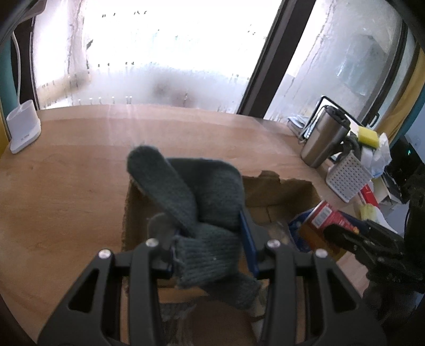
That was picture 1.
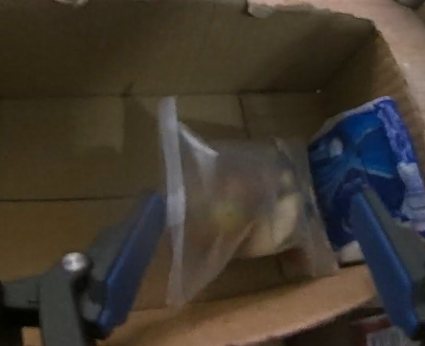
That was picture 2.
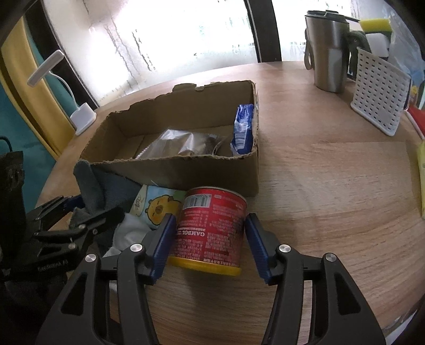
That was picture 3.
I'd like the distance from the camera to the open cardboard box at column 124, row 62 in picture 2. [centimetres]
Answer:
15.1 cm
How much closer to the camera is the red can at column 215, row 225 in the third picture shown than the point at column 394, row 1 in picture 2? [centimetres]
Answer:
18.5 cm
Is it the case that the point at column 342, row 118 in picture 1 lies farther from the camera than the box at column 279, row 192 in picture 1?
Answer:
yes
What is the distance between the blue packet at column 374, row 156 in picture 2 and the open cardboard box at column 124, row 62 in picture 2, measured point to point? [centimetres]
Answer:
12.5 cm
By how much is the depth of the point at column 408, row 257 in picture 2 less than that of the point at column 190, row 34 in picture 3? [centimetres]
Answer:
30.0 cm
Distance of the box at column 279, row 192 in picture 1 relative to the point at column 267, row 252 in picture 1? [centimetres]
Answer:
17.4 cm
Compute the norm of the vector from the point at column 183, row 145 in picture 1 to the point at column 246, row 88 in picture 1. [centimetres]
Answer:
32.5 cm
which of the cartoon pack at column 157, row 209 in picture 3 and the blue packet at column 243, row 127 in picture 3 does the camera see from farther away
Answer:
the cartoon pack
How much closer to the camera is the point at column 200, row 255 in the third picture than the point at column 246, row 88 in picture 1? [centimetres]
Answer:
38.6 cm
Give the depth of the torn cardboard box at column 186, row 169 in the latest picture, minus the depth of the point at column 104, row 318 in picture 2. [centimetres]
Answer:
6.2 cm
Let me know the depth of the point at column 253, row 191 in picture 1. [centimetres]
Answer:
21.5 cm
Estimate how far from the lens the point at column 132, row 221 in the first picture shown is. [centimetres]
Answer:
14.5 cm
